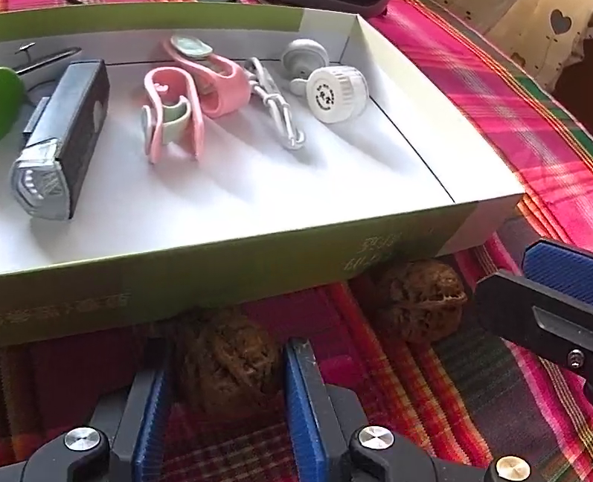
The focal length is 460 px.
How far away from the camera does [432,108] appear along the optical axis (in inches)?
8.48

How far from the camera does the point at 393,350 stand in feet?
0.506

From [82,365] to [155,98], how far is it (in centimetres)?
10.6

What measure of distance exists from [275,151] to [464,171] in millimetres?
90

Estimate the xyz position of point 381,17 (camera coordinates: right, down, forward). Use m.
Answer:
(0.081, -0.195, 0.368)

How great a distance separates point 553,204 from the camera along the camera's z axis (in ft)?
0.841

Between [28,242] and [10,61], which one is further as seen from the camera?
[10,61]

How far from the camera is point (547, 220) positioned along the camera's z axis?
0.242 meters

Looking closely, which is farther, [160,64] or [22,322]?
[160,64]

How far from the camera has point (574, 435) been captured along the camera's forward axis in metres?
0.154

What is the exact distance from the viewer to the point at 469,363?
0.161 metres

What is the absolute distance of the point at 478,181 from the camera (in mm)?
200

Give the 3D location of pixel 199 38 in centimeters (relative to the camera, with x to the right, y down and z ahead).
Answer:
(-4.7, -10.3, 21.3)

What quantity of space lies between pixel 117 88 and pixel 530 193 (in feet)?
0.781

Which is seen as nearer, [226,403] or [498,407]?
[226,403]

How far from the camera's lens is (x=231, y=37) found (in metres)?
0.222

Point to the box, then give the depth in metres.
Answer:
[2, 309], 0.094 metres

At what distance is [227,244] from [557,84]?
1074mm

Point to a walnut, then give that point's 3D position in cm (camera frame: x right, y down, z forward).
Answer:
[226,367], at (-1.7, 3.1, 10.8)
